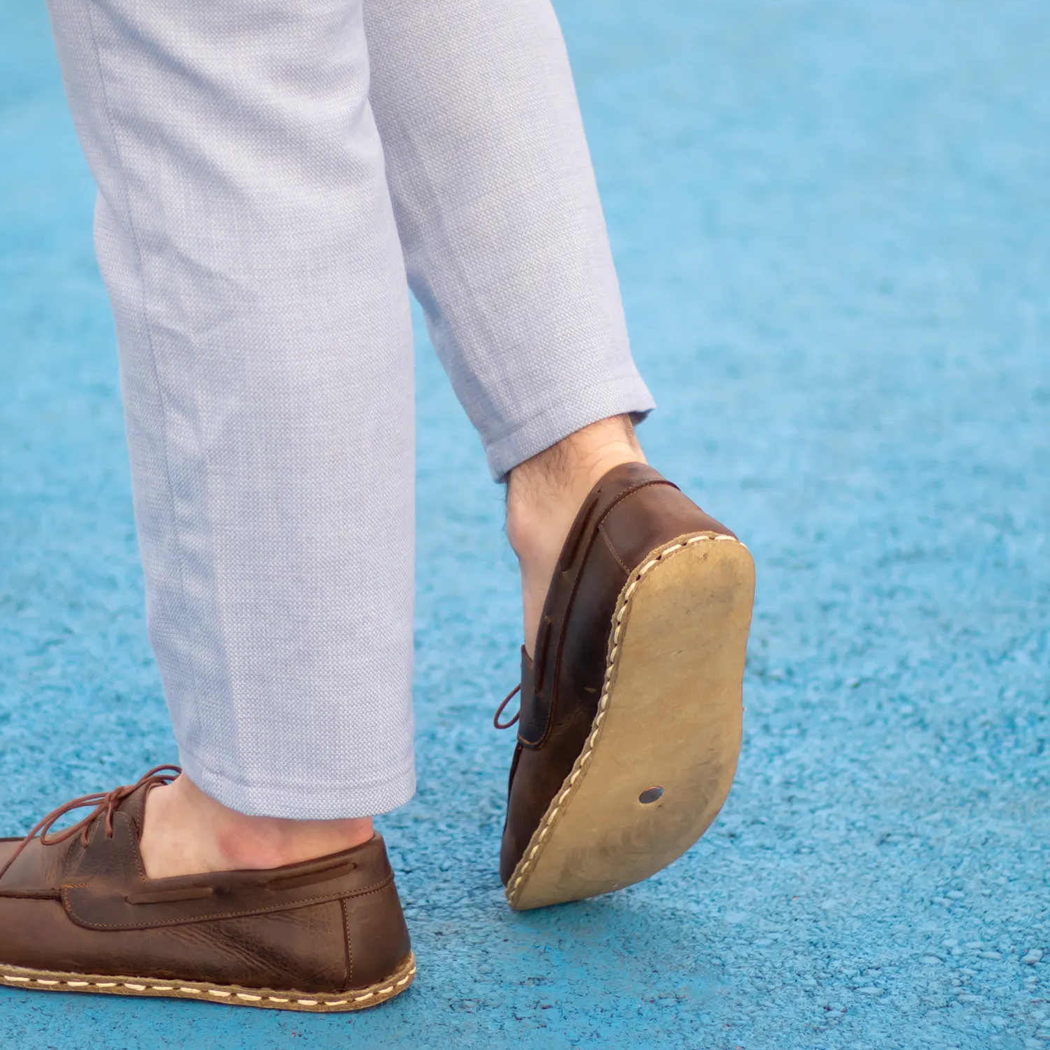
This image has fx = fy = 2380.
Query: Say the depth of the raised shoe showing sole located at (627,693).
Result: around 4.1 ft
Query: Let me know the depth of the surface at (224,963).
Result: around 4.2 ft
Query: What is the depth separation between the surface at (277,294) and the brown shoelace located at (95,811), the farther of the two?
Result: around 0.6 ft
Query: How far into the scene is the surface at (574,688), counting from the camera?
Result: around 4.2 ft
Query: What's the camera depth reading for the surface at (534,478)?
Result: around 4.3 ft
